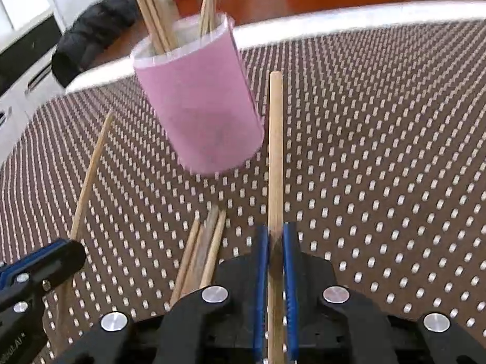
Would the gripper, opening to 1 inch, be wide enough for the pink cup at <196, 86>?
A: No
B: Yes
A: No

Looking from the wooden chopstick at <196, 226> in the image, is the pink cup at <196, 86> up or down?
A: down
B: up
B: up

